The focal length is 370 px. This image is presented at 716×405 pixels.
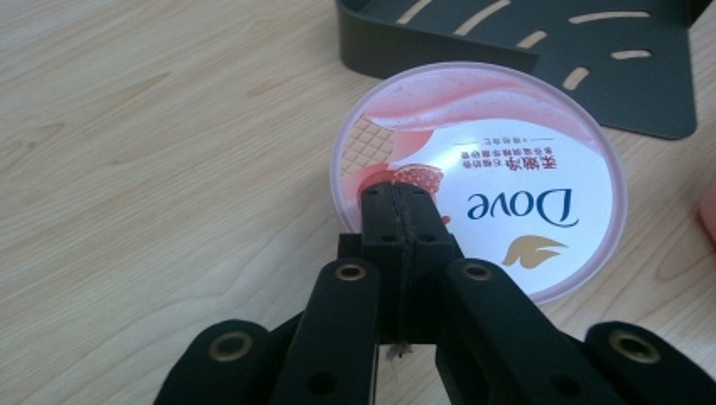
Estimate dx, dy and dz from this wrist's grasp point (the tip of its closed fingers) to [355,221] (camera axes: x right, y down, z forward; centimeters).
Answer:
(-1.0, -0.2, 0.2)

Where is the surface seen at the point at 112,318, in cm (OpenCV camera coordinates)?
(-11.7, 5.5, 17.3)

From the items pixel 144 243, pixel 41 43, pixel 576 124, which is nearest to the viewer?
pixel 576 124

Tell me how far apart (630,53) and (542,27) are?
0.06 m

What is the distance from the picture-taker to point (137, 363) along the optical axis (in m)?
0.16

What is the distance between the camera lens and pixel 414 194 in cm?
10.8

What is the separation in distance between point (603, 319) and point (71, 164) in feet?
0.97

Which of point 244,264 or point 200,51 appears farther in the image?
point 200,51

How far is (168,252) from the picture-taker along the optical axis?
18.8 cm

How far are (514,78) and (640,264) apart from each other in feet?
0.38

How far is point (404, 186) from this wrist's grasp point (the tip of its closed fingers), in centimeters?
1.4

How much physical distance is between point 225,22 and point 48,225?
17.9cm

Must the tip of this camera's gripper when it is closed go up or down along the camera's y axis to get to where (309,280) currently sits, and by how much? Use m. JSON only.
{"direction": "down", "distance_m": 0.030}

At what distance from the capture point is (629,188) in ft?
0.64

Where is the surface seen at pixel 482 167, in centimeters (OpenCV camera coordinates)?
(4.1, -1.2, 12.2)

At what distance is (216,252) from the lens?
0.612 ft

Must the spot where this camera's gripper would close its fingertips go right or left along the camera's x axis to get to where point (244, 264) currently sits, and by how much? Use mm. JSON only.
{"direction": "left", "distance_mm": 67}

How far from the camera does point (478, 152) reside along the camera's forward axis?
0.12m

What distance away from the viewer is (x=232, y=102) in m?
0.23

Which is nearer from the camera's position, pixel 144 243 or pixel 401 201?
pixel 401 201

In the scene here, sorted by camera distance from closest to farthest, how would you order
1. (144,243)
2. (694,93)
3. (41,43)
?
(144,243)
(694,93)
(41,43)

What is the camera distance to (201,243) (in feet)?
0.62

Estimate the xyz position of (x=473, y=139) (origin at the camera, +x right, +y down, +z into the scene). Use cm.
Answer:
(4.0, -2.2, 12.7)

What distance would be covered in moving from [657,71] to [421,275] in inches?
9.84

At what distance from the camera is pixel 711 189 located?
0.19m

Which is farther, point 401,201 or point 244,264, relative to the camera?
point 244,264

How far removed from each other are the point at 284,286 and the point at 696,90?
27.0 centimetres
